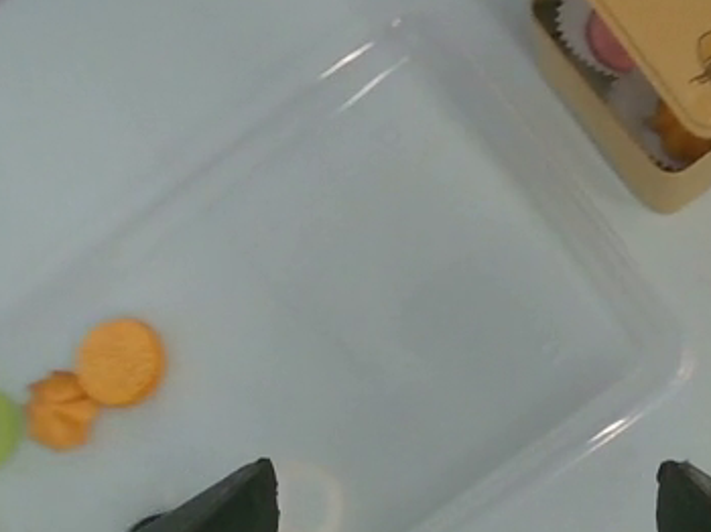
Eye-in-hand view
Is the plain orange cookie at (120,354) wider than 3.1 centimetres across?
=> yes
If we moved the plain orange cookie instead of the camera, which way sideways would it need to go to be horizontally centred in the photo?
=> right
